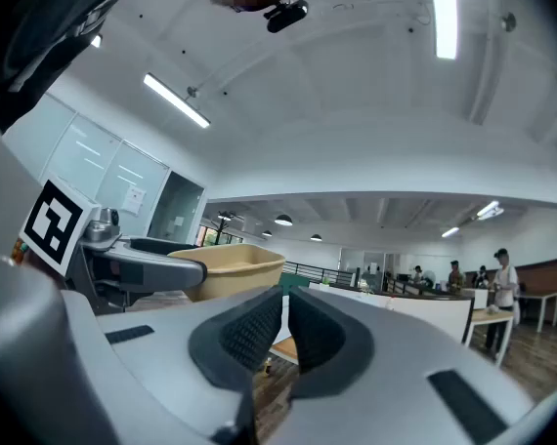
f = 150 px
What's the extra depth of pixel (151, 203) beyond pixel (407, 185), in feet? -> 3.4
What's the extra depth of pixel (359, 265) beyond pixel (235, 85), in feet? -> 13.4
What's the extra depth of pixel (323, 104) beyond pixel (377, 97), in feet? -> 1.6
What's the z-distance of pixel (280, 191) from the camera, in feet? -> 7.6
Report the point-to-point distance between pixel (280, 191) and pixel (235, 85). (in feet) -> 7.0
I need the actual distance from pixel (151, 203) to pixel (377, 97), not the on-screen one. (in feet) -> 14.4
